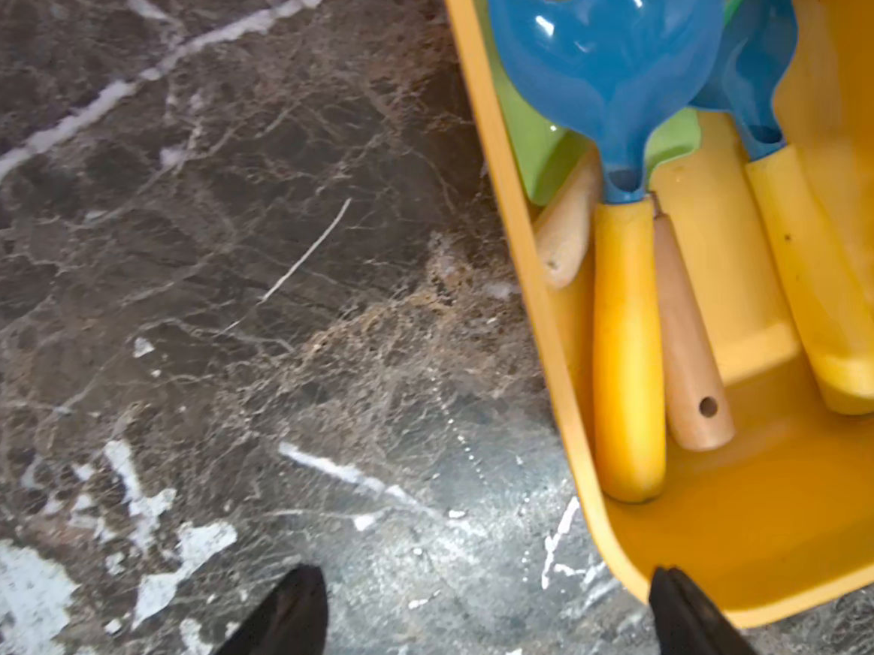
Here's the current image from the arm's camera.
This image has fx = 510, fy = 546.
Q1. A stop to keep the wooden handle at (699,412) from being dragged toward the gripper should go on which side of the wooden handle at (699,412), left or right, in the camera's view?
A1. Left.

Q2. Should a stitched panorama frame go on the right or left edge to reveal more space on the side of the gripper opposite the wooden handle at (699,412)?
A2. Left.

